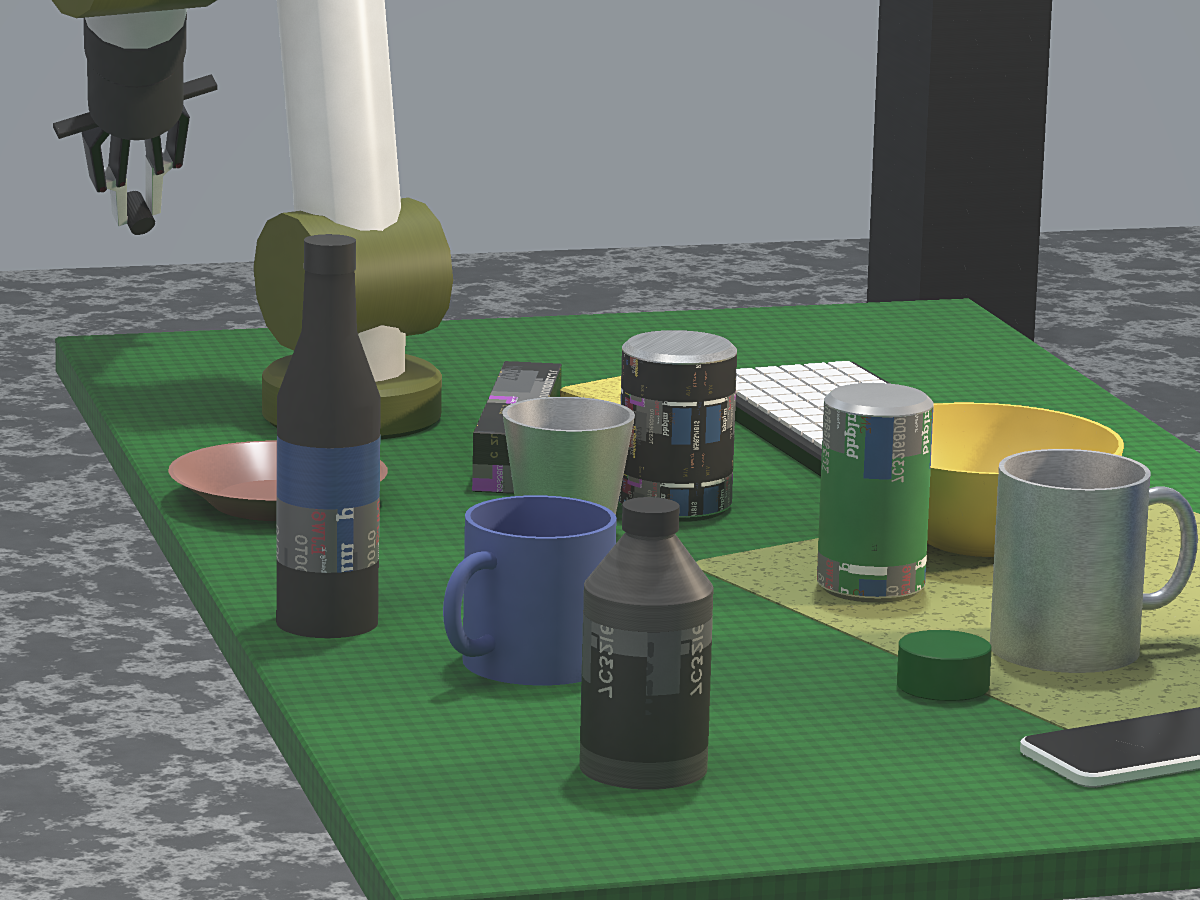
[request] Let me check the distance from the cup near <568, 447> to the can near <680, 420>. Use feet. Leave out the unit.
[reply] 0.3
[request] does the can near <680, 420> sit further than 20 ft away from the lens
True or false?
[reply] False
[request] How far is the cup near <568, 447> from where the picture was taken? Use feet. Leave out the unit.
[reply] 8.6
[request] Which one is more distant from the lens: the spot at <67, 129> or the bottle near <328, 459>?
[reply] spot at <67, 129>
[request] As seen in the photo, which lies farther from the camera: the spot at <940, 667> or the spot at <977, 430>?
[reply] spot at <977, 430>
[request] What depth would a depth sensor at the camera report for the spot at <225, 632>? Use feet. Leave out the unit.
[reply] 8.2
